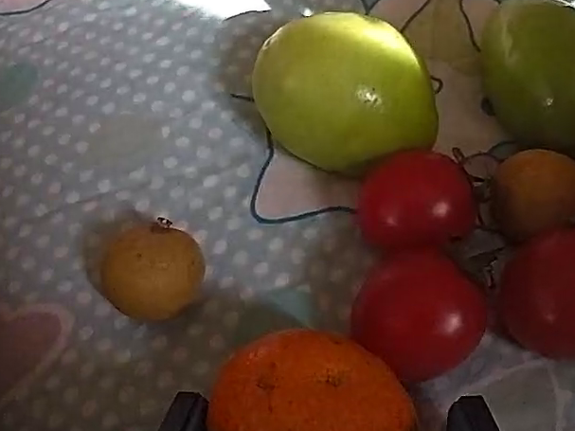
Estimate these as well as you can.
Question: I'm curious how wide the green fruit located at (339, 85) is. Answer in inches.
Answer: Just about 1.6 in.

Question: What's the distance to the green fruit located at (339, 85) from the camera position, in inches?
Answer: 5.2 in.

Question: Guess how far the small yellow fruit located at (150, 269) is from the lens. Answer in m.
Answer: It's about 0.122 m away.

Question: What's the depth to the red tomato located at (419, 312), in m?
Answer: Approximately 0.119 m.

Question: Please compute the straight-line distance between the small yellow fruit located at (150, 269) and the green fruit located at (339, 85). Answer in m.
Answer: Around 0.060 m, point to point.

